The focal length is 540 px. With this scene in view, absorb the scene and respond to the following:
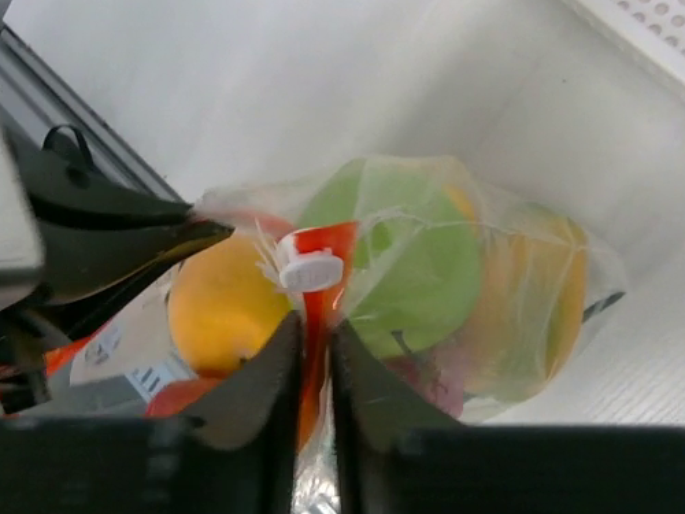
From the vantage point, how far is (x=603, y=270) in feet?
1.08

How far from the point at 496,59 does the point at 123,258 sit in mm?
295

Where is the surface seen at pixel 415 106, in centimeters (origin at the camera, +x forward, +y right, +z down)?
(38.7, 5.1, -10.6)

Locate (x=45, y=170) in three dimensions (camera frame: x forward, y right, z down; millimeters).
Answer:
(150, -85, -25)

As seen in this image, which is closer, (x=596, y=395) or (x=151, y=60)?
(x=596, y=395)

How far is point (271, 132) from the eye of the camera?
16.85 inches

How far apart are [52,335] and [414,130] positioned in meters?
0.28

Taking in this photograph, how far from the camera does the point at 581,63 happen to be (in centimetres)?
35.0

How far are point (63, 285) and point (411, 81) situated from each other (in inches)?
12.22

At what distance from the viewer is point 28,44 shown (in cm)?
54.1

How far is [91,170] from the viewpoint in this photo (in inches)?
18.92

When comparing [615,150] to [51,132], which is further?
[51,132]

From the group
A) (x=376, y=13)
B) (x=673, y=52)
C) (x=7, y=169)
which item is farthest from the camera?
(x=376, y=13)

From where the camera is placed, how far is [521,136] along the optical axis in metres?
0.36

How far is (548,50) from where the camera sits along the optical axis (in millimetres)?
358

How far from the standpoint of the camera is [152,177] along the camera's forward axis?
1.531ft

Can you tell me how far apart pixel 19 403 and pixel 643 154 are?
35.2cm

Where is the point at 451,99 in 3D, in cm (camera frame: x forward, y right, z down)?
(37.9, 7.5, -10.8)

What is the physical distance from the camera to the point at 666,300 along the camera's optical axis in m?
0.32

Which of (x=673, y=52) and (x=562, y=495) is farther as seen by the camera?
(x=673, y=52)

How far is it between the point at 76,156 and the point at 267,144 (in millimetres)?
200

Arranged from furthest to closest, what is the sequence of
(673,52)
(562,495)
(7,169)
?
1. (673,52)
2. (7,169)
3. (562,495)

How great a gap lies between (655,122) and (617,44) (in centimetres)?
5.3
